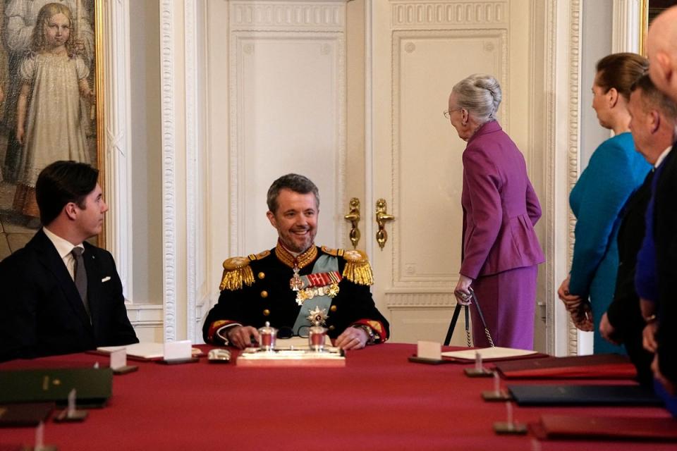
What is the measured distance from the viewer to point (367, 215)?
12.3m

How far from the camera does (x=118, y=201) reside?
34.0 ft

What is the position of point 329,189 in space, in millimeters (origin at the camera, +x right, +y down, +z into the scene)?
(-59, -240, 12516)

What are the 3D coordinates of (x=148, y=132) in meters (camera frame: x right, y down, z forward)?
(-1.08, -0.53, 10.57)

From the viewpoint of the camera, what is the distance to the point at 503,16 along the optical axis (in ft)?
40.1

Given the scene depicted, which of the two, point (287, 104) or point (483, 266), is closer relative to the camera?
point (483, 266)

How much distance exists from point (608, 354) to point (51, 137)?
5.19 meters

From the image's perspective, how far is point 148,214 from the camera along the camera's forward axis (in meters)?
10.6

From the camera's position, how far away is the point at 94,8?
10.2 meters

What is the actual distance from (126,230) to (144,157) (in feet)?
1.43

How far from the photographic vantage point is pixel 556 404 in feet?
14.6

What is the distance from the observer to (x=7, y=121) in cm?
1014

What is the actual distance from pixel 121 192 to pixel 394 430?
6.45 m

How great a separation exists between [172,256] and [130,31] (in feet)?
4.23

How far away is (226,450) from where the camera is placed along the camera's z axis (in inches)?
151

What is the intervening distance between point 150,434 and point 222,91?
845 centimetres

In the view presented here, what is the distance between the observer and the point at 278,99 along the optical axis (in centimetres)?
1245

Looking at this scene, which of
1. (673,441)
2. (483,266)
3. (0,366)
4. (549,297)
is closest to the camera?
(673,441)

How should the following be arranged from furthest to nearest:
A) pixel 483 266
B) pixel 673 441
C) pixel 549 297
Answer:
pixel 549 297 > pixel 483 266 > pixel 673 441

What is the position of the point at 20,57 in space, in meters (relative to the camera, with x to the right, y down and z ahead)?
(-1.73, -0.92, 10.12)

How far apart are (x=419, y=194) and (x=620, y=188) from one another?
5366mm

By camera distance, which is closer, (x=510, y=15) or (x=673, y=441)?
(x=673, y=441)

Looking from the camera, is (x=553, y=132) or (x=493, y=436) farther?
(x=553, y=132)
